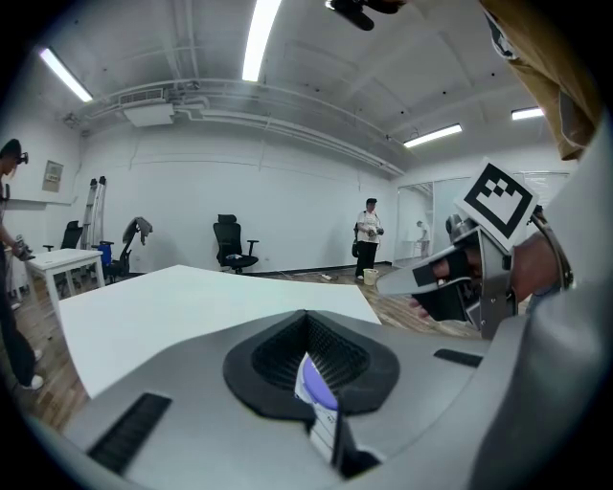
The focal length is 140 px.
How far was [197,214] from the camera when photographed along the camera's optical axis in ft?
7.030

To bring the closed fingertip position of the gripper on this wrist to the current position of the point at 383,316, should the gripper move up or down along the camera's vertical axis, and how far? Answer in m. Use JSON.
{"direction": "down", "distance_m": 0.878}

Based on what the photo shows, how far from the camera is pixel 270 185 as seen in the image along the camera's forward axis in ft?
8.557

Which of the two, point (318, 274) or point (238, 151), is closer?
point (238, 151)

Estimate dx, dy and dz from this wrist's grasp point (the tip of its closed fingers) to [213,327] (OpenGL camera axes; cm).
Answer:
(-20.5, -13.3, -14.5)

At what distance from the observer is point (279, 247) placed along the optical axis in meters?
2.832

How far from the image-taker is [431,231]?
3056 millimetres

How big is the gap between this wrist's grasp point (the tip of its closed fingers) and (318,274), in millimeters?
3076

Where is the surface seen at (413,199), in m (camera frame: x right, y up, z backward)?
(3.142, 1.231, -3.498)

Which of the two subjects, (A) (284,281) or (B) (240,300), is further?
(A) (284,281)

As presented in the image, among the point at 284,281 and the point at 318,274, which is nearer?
the point at 284,281

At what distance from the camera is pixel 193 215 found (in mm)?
2114

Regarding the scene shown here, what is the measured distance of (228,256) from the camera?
7.162 feet

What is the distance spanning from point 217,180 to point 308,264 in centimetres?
246.5

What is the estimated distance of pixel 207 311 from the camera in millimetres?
308

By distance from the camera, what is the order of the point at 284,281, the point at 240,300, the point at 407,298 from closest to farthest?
the point at 240,300, the point at 284,281, the point at 407,298

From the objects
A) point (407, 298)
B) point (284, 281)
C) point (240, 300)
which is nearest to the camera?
point (240, 300)

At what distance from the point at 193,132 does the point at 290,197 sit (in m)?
2.281

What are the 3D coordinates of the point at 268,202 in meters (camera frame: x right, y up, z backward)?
(-0.674, 0.753, -2.634)

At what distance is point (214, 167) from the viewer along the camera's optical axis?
2143 millimetres

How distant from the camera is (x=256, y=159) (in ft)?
7.970

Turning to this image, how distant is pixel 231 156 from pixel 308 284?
2759mm

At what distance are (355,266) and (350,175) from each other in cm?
238.2

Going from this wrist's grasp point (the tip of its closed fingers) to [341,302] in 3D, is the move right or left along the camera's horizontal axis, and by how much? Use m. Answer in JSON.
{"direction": "right", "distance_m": 0.107}

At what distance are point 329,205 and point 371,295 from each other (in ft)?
6.760

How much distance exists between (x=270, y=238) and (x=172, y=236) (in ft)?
5.861

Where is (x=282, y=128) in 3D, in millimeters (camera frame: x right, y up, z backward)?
(-386, 1973, -2112)
